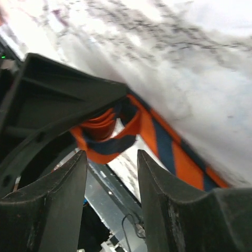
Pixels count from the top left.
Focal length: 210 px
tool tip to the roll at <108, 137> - 1.0 in
